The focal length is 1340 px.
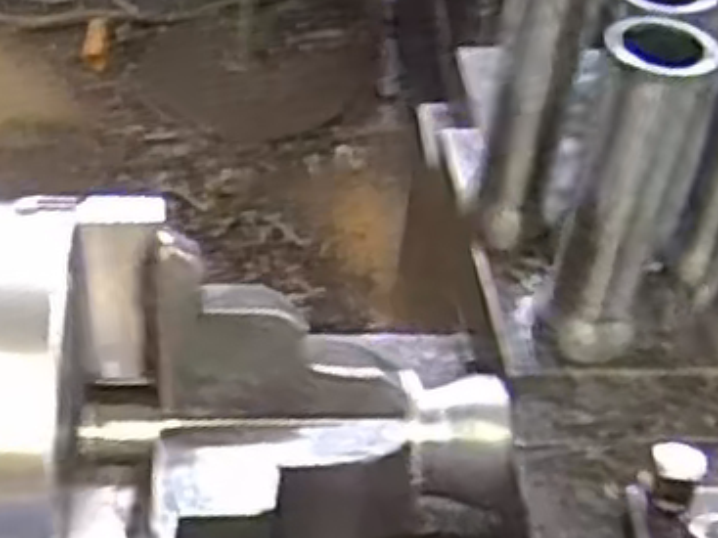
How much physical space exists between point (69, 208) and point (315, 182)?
64.12 inches

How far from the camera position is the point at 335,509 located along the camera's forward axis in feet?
1.970

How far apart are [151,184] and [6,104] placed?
0.407 meters

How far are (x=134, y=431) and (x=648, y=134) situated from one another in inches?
11.32

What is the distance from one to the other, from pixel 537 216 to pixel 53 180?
1.554 m

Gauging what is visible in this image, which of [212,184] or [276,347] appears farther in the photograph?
[212,184]

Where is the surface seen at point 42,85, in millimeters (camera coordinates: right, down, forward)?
(-576, -335, 2396)

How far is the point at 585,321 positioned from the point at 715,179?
0.359ft

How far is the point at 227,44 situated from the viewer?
7.765 feet

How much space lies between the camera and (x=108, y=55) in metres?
2.420

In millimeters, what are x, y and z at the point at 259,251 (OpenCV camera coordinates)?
(-156, -28, 2088)

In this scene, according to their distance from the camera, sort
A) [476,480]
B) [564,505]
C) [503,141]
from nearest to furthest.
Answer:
[476,480] → [564,505] → [503,141]

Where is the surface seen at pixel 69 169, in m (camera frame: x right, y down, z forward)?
(-0.483, -0.166, 2.202)

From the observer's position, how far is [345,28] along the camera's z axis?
2426 mm

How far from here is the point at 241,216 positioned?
208.8 cm

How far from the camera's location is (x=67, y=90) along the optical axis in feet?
7.908

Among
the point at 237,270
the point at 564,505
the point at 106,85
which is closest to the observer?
the point at 564,505

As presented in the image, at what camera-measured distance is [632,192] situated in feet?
2.247

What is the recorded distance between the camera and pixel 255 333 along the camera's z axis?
558 mm

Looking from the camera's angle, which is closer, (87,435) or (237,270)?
(87,435)

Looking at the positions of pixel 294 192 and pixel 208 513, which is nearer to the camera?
pixel 208 513

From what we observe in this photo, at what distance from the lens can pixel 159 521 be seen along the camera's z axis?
1.702 ft

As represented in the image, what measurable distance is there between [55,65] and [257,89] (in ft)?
1.245
